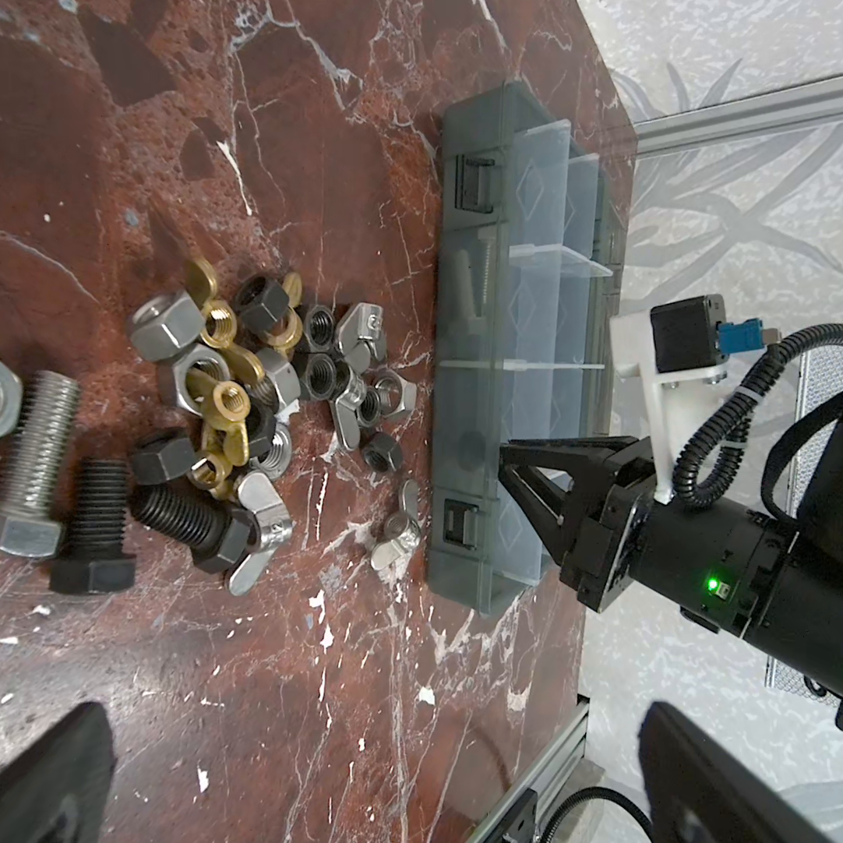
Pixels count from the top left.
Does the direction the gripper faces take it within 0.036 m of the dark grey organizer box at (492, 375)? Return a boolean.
False
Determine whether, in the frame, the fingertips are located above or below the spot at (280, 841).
Above
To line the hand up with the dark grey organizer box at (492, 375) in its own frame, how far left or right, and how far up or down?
0.069 m to the right and 0.024 m down
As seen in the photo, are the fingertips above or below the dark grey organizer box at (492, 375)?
Below
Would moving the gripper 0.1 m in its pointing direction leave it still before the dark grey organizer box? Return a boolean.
True
